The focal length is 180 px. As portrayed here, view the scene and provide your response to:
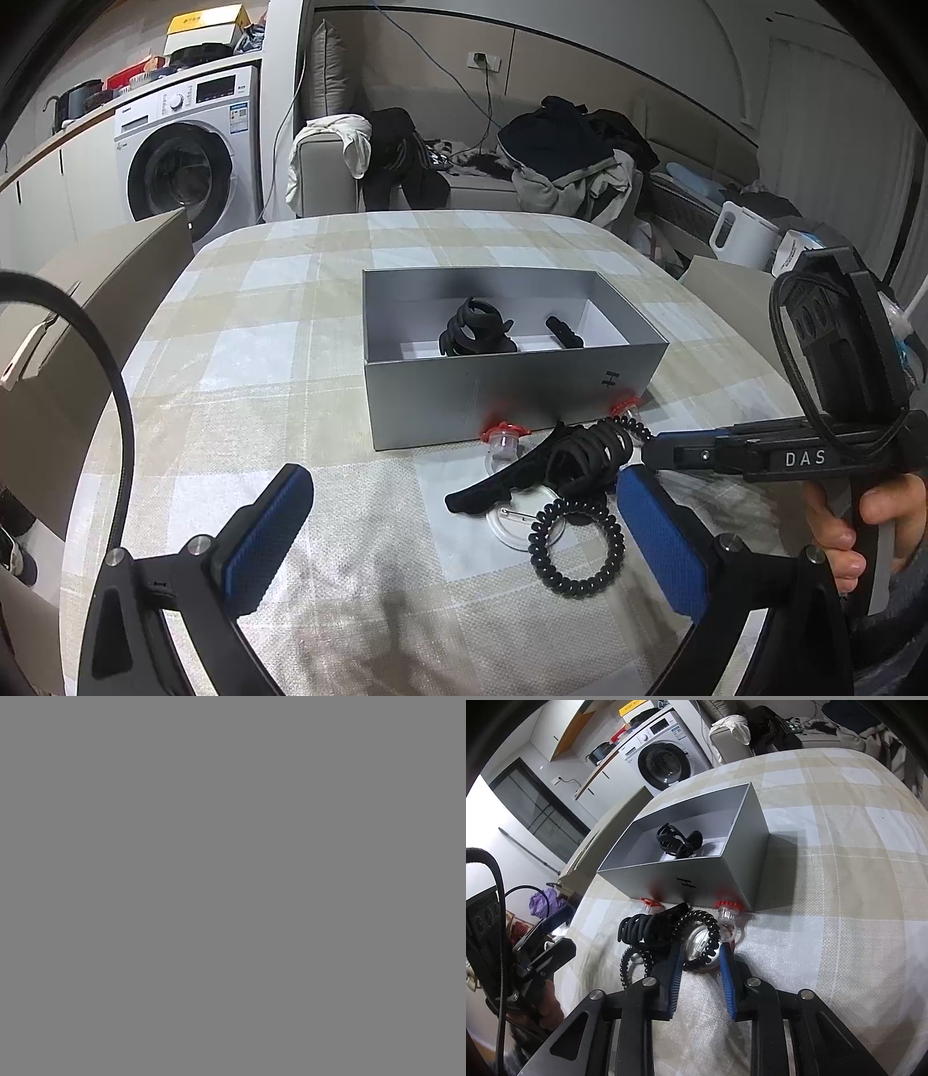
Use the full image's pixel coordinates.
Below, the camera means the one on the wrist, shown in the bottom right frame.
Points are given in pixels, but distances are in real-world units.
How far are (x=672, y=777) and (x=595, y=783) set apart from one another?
1037mm

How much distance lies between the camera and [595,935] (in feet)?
0.82

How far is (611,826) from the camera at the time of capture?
1.610ft

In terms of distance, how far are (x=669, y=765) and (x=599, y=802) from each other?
44.51 inches

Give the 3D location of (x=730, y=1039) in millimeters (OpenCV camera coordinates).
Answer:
(19, 97, 96)

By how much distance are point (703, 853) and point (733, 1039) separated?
0.19m

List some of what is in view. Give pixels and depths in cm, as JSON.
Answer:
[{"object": "grey open box", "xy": [668, 873], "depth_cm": 13.4}]

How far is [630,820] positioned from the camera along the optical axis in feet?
1.79

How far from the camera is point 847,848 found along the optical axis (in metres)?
0.12

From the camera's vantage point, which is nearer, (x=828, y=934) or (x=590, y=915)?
(x=828, y=934)

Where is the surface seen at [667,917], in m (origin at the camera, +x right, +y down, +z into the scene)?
(-0.030, 0.015, 0.152)

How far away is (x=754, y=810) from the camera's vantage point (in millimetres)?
135

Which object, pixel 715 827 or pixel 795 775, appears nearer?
pixel 715 827

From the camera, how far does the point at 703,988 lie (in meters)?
0.13

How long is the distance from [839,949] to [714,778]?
43.4 centimetres

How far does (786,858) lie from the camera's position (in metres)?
0.15

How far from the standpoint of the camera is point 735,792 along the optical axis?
0.15 meters

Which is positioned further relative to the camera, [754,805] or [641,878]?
[641,878]
